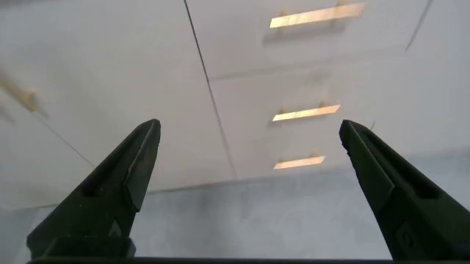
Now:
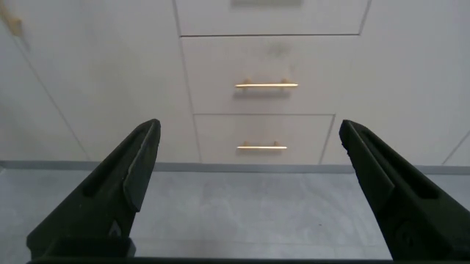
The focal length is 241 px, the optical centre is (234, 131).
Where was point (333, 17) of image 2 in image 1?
[377, 39]
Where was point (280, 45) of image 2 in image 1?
[318, 73]
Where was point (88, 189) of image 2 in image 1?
on the gripper
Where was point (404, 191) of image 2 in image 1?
on the gripper
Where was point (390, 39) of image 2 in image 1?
[438, 48]
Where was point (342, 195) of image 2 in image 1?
hidden
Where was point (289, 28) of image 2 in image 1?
[329, 57]
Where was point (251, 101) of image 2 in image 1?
[287, 127]
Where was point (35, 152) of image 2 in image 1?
hidden
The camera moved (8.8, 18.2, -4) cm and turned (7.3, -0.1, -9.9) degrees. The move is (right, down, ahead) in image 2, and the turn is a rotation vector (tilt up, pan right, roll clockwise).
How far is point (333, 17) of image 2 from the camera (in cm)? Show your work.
Match in image 1: (377, 39)
Lens distortion: small
Without the rotation = (377, 39) rotated by (-7.3, 0.1, 9.9) degrees = (384, 97)
Disparity in y = 97 - 17 = 80 px
Pixels from centre = 97 - 131 = -34 px
Depth = (focal length × move down - pixels from centre × move ahead) / disparity = (241 × 18.2 - (-34) × (-4)) / 80 = (4386.2 - 136) / 80 = 4250.2 / 80 = 53.1 cm
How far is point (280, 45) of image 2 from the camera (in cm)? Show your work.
Match in image 1: (318, 73)
Lens distortion: small
Without the rotation = (318, 73) rotated by (-7.3, 0.1, 9.9) degrees = (323, 119)
Disparity in y = 119 - 45 = 74 px
Pixels from centre = 119 - 131 = -12 px
Depth = (focal length × move down - pixels from centre × move ahead) / disparity = (241 × 18.2 - (-12) × (-4)) / 74 = (4386.2 - 48) / 74 = 4338.2 / 74 = 58.6 cm
